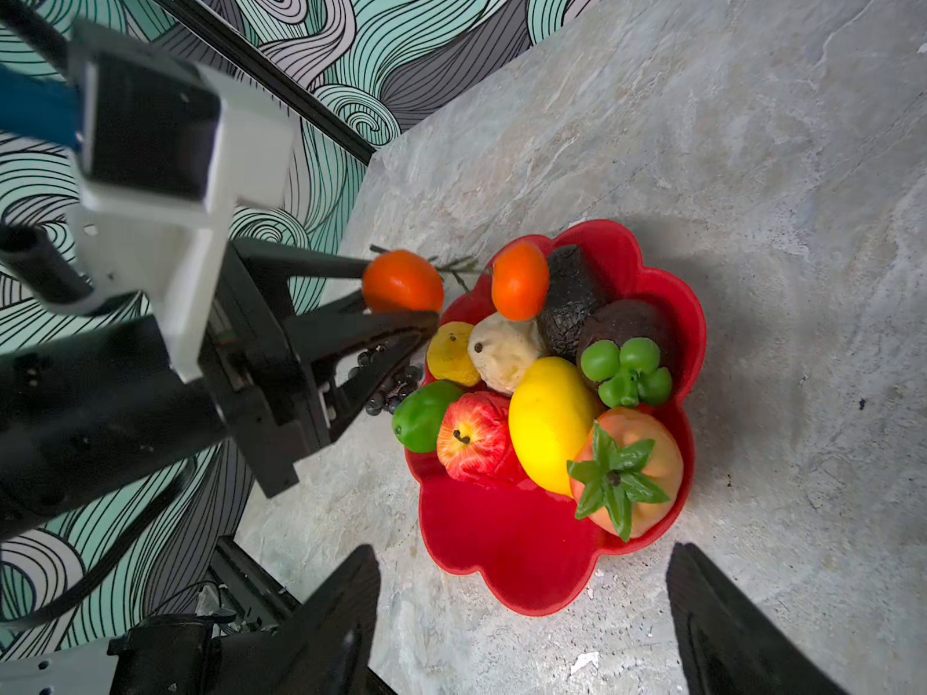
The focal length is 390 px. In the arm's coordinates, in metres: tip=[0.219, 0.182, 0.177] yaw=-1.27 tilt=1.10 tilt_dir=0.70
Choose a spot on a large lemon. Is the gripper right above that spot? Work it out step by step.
Large lemon: pixel (554, 406)
Going straight down, the gripper lands at: (707, 571)
Gap right in the image ≈ -0.058 m
Gap up in the image ≈ 0.085 m
Image right, in the arm's axes = (cos(yaw), sin(yaw)) = (cos(-1.27), sin(-1.27)) = (0.296, -0.955)
Image up, in the arm's axes = (-sin(yaw), cos(yaw)) = (0.955, 0.296)
Move = gap right × image right + gap up × image up = -0.058 × (0.296, -0.955) + 0.085 × (0.955, 0.296) = (0.064, 0.081) m
Goal = tip + move = (0.219, 0.182) + (0.064, 0.081) = (0.283, 0.263) m
Distance to move = √(0.064² + 0.081²) = 0.103 m
Lined up (within 0.02 m)? 0.103 ≥ 0.02, so no
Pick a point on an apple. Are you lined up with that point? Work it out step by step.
Apple: pixel (477, 454)
Going straight down, the gripper lands at: (707, 571)
Gap right in the image ≈ -0.123 m
Gap up in the image ≈ 0.065 m
Image right, in the arm's axes = (cos(yaw), sin(yaw)) = (cos(-1.27), sin(-1.27)) = (0.296, -0.955)
Image up, in the arm's axes = (-sin(yaw), cos(yaw)) = (0.955, 0.296)
Move = gap right × image right + gap up × image up = -0.123 × (0.296, -0.955) + 0.065 × (0.955, 0.296) = (0.026, 0.137) m
Goal = tip + move = (0.219, 0.182) + (0.026, 0.137) = (0.245, 0.319) m
Distance to move = √(0.026² + 0.137²) = 0.139 m
Lined up (within 0.02 m)? 0.139 ≥ 0.02, so no
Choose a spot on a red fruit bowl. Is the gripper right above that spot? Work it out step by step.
Red fruit bowl: pixel (511, 534)
Going straight down, the gripper lands at: (707, 571)
Gap right in the image ≈ -0.123 m
Gap up in the image ≈ 0.021 m
Image right, in the arm's axes = (cos(yaw), sin(yaw)) = (cos(-1.27), sin(-1.27)) = (0.296, -0.955)
Image up, in the arm's axes = (-sin(yaw), cos(yaw)) = (0.955, 0.296)
Move = gap right × image right + gap up × image up = -0.123 × (0.296, -0.955) + 0.021 × (0.955, 0.296) = (-0.016, 0.124) m
Goal = tip + move = (0.219, 0.182) + (-0.016, 0.124) = (0.203, 0.306) m
Distance to move = √((-0.016)² + 0.124²) = 0.125 m
Lined up (within 0.02 m)? 0.125 ≥ 0.02, so no
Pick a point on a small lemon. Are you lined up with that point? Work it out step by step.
Small lemon: pixel (449, 365)
Going straight down, the gripper lands at: (707, 571)
Gap right in the image ≈ -0.162 m
Gap up in the image ≈ 0.142 m
Image right, in the arm's axes = (cos(yaw), sin(yaw)) = (cos(-1.27), sin(-1.27)) = (0.296, -0.955)
Image up, in the arm's axes = (-sin(yaw), cos(yaw)) = (0.955, 0.296)
Move = gap right × image right + gap up × image up = -0.162 × (0.296, -0.955) + 0.142 × (0.955, 0.296) = (0.088, 0.197) m
Goal = tip + move = (0.219, 0.182) + (0.088, 0.197) = (0.307, 0.379) m
Distance to move = √(0.088² + 0.197²) = 0.216 m
Lined up (within 0.02 m)? 0.216 ≥ 0.02, so no
